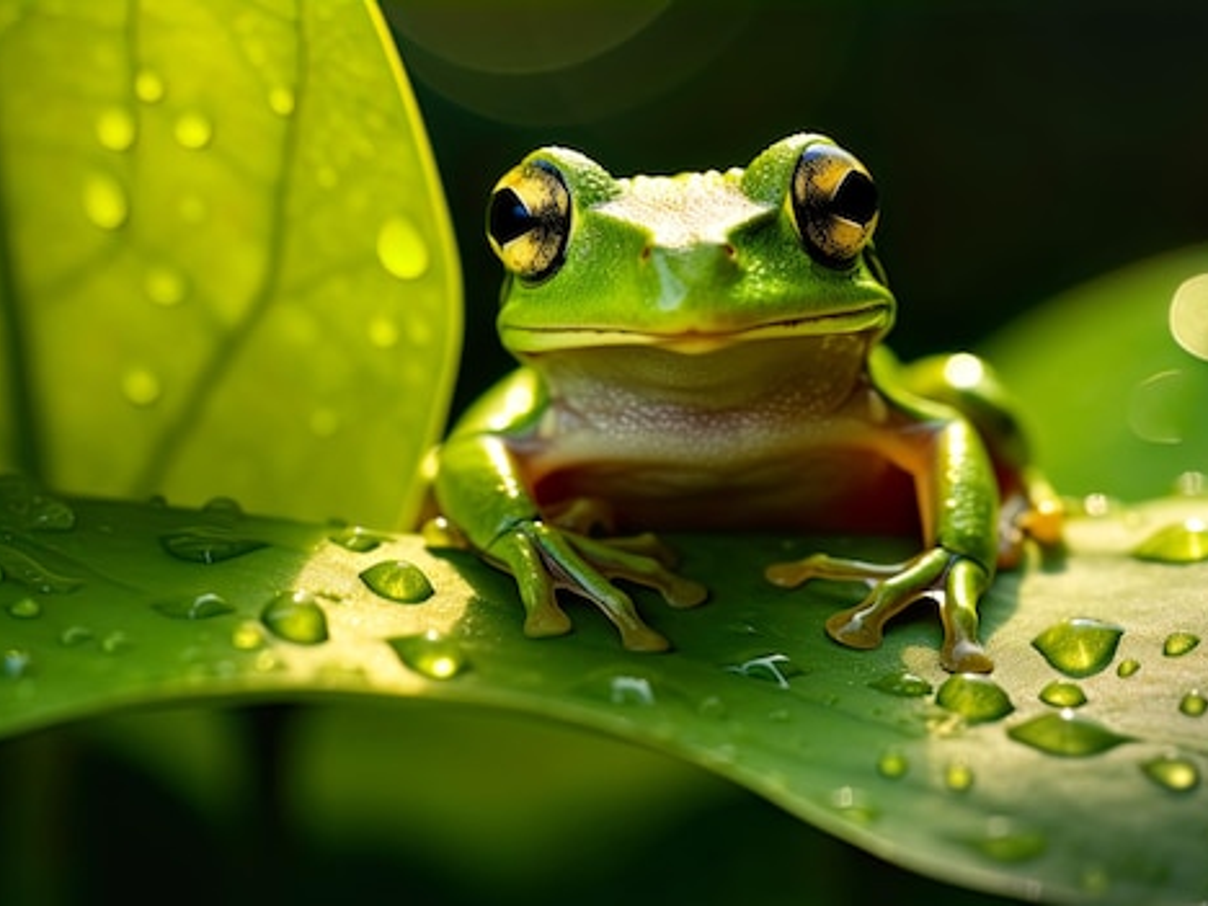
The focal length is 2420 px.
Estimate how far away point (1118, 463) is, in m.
0.143
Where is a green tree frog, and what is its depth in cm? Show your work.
Location: (721, 398)
Edge pixels: (499, 311), (1051, 533)
Size in the image = √((1051 − 499)² + (533 − 311)²) = 595 px
Physical size ≈ 2.8 cm
Distance = focal length × physical size / size in the image = 2420 × 2.8 / 595 = 11.4 cm
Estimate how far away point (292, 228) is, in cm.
11.2
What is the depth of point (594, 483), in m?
0.123
